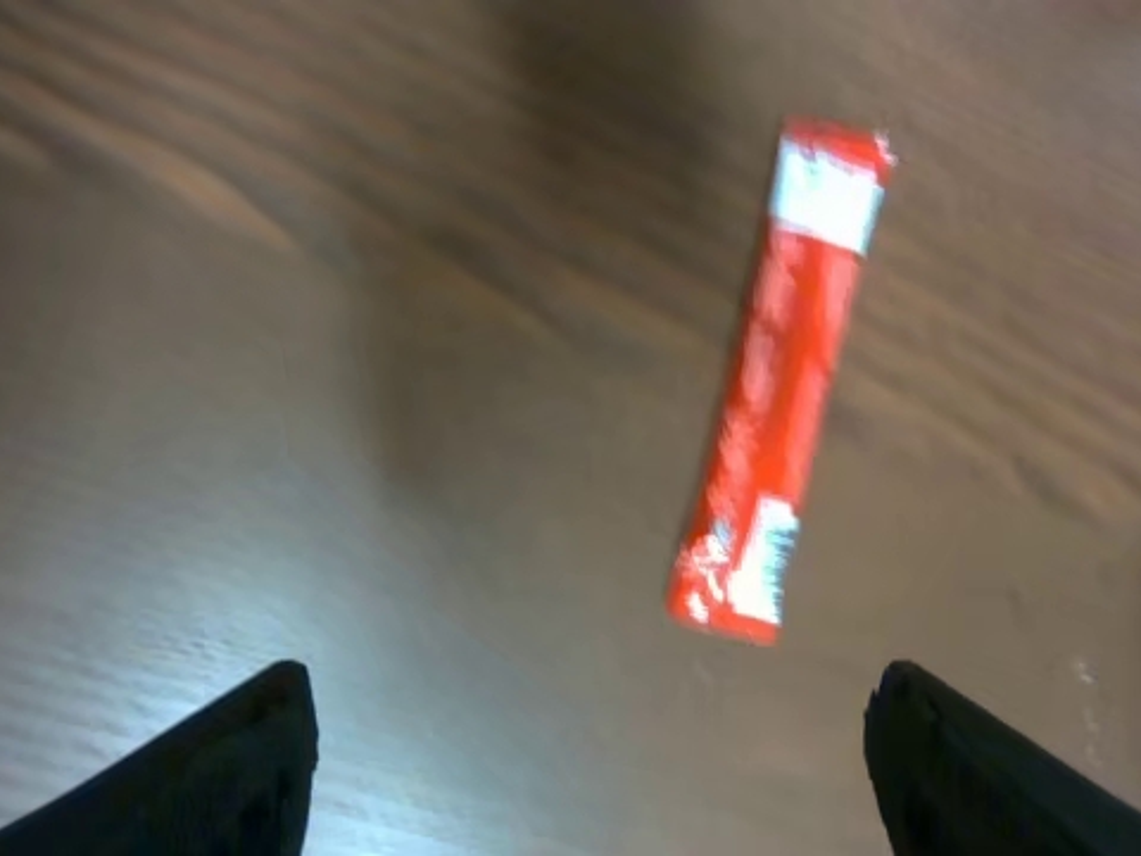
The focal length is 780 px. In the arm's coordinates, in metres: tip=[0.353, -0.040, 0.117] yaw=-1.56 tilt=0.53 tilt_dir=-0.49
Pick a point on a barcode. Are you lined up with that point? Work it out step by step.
Barcode: at (757, 583)
Spot straight below the gripper: (464, 550)
Offset right in the image ≈ 0.090 m
Offset up in the image ≈ -0.013 m
Image right, in the arm's axes = (cos(yaw), sin(yaw)) = (cos(-1.56), sin(-1.56)) = (0.011, -1.000)
Image up, in the arm's axes = (-sin(yaw), cos(yaw)) = (1.000, 0.011)
Move = offset right × image right + offset up × image up = 0.090 × (0.011, -1.000) + (-0.013) × (1.000, 0.011) = (-0.012, -0.090) m
Goal = tip + move = (0.353, -0.040) + (-0.012, -0.090) = (0.341, -0.130) m
Length of the move = √((-0.012)² + (-0.090)²) = 0.091 m
Lined up (within 0.02 m)? 0.091 ≥ 0.02, so no
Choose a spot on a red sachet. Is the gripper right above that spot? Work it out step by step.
Red sachet: at (835, 162)
Spot straight below the gripper: (464, 550)
Offset right in the image ≈ 0.115 m
Offset up in the image ≈ 0.121 m
Image right, in the arm's axes = (cos(yaw), sin(yaw)) = (cos(-1.56), sin(-1.56)) = (0.011, -1.000)
Image up, in the arm's axes = (-sin(yaw), cos(yaw)) = (1.000, 0.011)
Move = offset right × image right + offset up × image up = 0.115 × (0.011, -1.000) + 0.121 × (1.000, 0.011) = (0.122, -0.114) m
Goal = tip + move = (0.353, -0.040) + (0.122, -0.114) = (0.475, -0.154) m
Length of the move = √(0.122² + (-0.114)²) = 0.167 m
Lined up (within 0.02 m)? 0.167 ≥ 0.02, so no
